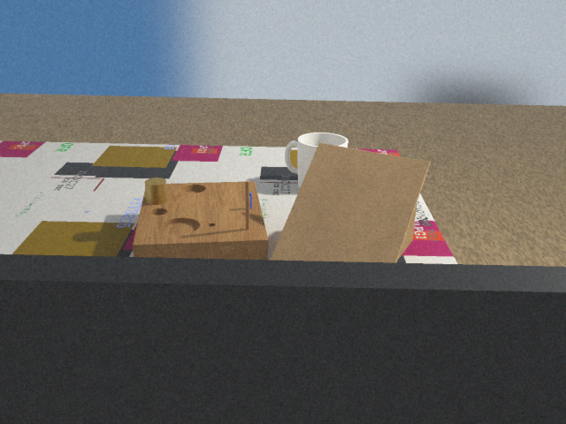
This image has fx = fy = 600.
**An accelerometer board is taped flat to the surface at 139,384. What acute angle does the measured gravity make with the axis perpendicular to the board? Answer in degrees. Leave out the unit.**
90

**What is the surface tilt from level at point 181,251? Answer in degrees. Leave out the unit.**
90

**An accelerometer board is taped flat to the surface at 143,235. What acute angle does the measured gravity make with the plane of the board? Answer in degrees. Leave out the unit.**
90

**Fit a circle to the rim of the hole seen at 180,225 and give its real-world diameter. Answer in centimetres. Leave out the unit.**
5

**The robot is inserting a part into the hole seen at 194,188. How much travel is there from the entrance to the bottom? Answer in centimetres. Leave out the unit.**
1

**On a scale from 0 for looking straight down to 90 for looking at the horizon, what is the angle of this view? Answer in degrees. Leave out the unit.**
66

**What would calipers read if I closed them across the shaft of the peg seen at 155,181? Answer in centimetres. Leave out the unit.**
3

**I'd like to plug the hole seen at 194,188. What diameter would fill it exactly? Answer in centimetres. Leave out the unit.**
4

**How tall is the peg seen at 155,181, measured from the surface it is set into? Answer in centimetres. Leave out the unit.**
3

